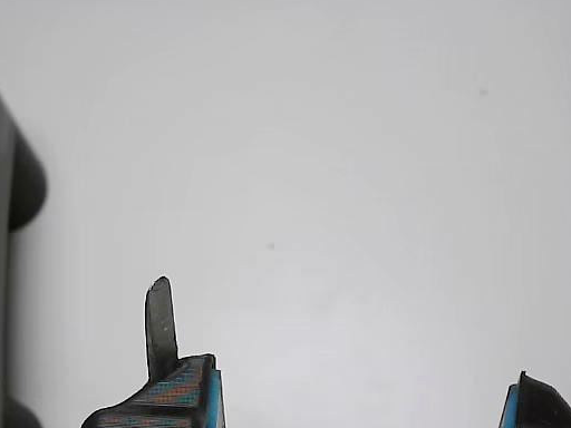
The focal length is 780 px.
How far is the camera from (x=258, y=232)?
320mm

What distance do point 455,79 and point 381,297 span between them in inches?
4.54

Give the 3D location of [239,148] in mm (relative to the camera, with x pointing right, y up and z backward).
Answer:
(-20, 29, -340)

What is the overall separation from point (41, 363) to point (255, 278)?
97mm

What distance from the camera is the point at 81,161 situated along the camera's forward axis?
0.343 m

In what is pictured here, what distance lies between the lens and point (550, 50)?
35.6 centimetres

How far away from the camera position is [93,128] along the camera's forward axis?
0.351m

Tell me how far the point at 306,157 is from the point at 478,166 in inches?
2.99

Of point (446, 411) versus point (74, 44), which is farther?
point (74, 44)

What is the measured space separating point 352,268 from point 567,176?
0.350 ft

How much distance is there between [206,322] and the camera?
0.304 m

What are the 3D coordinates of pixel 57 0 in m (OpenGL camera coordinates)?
(-0.127, 0.120, -0.395)

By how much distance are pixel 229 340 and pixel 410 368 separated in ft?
0.236

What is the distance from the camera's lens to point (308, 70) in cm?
35.8

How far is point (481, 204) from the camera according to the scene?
31.9 cm

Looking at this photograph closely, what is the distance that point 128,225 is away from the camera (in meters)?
0.326

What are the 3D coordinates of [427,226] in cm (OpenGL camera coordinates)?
(5.9, -0.5, -31.6)

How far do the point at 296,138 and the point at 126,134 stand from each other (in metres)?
0.078

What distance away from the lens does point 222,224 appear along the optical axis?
0.323 metres
